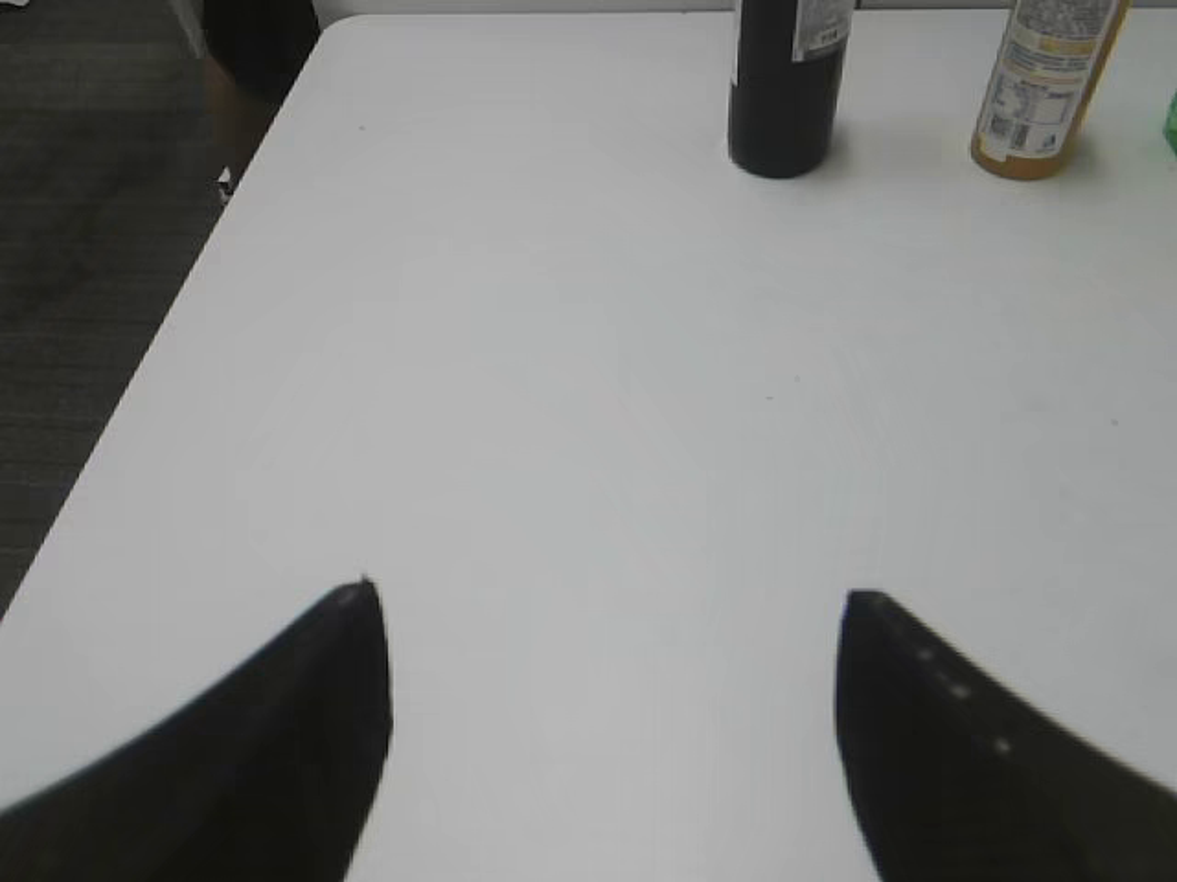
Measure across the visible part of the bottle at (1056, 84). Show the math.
Physical span ≈ 5.0 cm
Edges: (997, 62), (1090, 97)
Span in the image = √((1090 - 997)² + (97 - 62)²) = 99 px
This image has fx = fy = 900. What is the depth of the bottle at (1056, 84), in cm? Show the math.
Distance from the camera = focal length × physical span / span in the image = 900 × 5.0 / 99 = 45.5 cm
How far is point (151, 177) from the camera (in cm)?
181.4
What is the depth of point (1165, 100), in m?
0.546
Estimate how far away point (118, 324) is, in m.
1.556
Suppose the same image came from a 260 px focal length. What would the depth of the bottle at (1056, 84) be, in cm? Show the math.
Distance from the camera = focal length × physical span / span in the image = 260 × 5.0 / 99 = 13.1 cm
